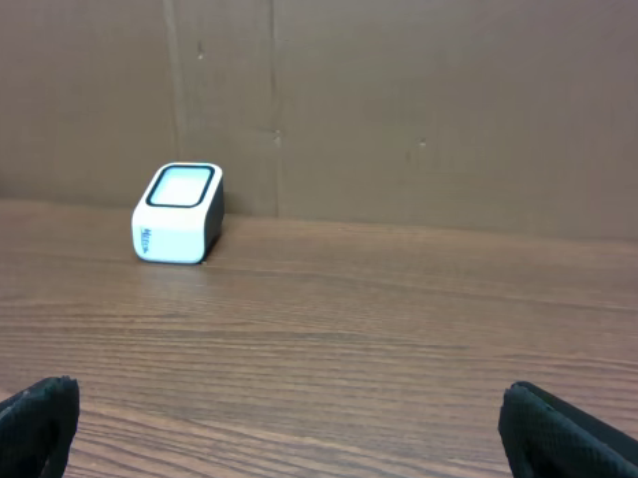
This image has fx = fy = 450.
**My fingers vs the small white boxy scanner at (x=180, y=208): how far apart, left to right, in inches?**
left 5.2

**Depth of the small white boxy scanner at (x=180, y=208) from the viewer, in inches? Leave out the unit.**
20.5

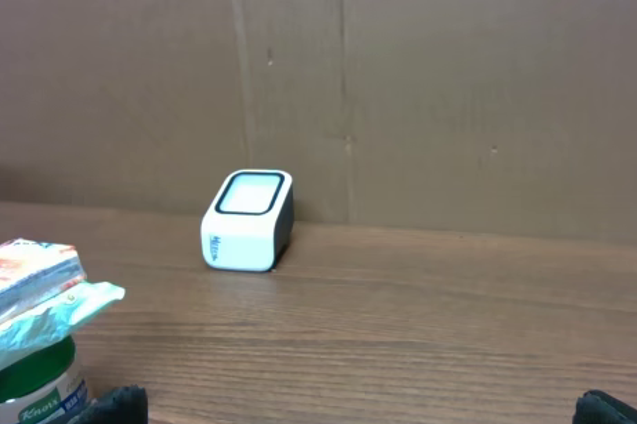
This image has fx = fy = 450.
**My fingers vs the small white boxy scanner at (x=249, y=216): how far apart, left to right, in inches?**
left 5.2

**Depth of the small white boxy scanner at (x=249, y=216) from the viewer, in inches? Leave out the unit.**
20.5

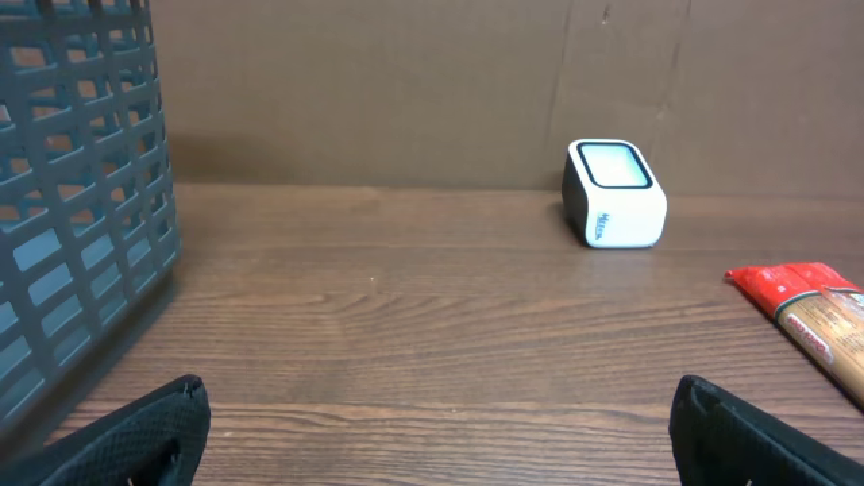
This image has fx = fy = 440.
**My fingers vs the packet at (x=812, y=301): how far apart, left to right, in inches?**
right 12.4

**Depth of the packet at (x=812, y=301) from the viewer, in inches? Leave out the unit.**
14.3

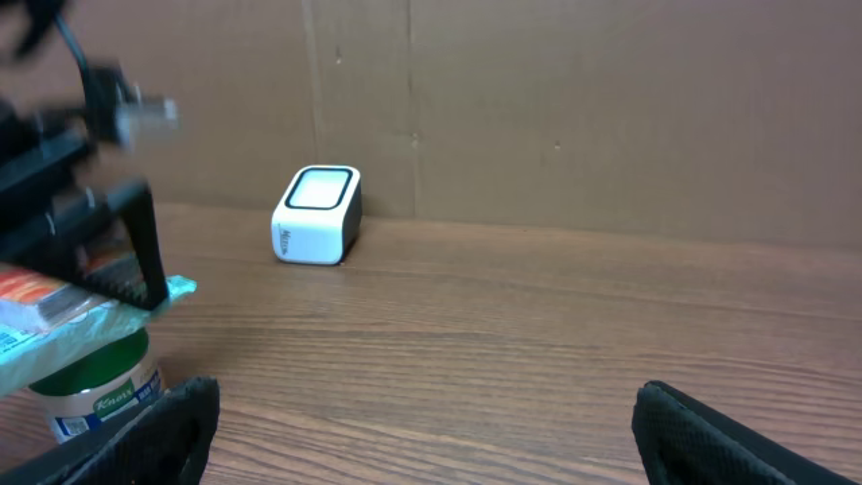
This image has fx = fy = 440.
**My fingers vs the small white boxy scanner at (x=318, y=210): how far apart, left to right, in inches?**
left 5.2

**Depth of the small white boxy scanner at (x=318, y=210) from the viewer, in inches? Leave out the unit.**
20.5

